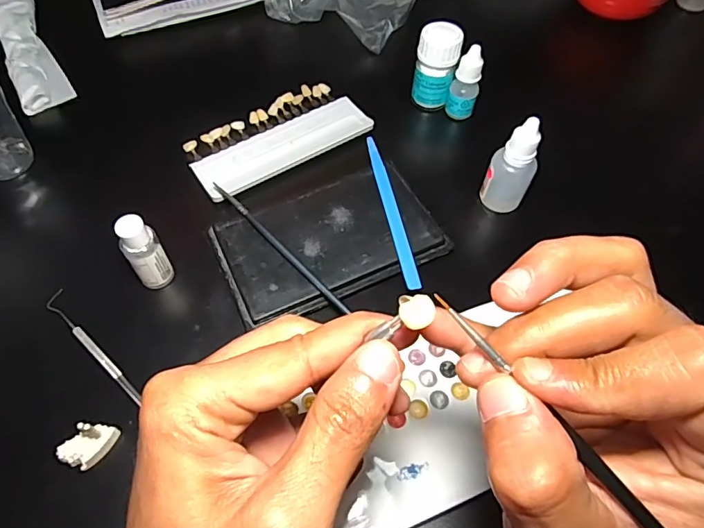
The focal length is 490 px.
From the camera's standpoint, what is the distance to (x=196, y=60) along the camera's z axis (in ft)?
1.68

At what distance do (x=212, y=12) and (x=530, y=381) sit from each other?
0.50m

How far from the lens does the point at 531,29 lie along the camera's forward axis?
62.3 cm

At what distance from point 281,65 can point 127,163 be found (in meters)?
0.20

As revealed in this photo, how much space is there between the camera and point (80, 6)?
47.9 centimetres

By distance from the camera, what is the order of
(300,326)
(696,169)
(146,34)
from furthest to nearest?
(696,169), (146,34), (300,326)

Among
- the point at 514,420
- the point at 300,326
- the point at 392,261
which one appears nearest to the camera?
the point at 514,420

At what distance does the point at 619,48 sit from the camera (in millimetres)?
575

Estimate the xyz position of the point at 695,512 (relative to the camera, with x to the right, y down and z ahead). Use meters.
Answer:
(0.094, 0.068, 0.143)

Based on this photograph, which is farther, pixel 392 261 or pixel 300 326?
pixel 392 261

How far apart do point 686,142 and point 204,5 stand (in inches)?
22.57

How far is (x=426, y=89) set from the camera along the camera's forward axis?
0.42 metres

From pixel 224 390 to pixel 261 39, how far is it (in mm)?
470

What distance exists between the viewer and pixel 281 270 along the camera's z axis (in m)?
0.33

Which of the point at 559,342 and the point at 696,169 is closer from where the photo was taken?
the point at 559,342

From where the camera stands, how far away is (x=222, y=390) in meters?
0.15

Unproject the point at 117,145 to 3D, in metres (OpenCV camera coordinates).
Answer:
(-0.253, -0.128, 0.505)

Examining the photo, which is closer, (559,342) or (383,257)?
(559,342)

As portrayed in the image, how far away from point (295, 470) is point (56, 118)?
1.423ft

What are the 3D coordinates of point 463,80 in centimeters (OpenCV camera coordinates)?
(8.9, -15.0, 39.7)

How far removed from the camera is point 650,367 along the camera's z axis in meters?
0.13

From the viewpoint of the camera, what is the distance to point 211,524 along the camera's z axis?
0.14 m

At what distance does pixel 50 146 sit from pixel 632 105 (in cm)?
65.4
